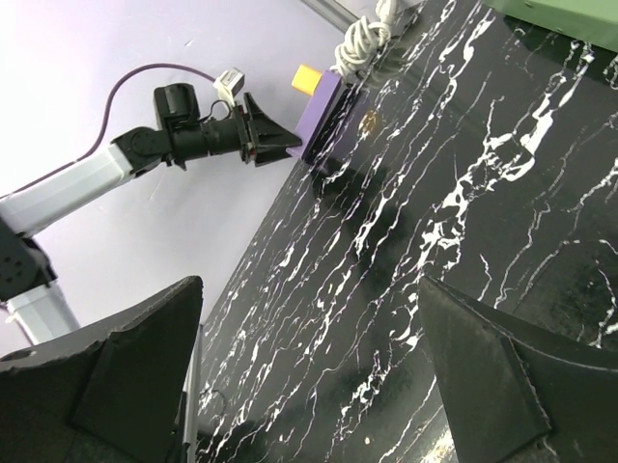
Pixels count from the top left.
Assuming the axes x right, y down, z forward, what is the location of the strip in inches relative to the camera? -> (0.7, -8.8, 25.6)
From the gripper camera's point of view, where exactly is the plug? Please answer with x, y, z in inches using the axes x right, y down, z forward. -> (-0.4, -11.0, 26.2)
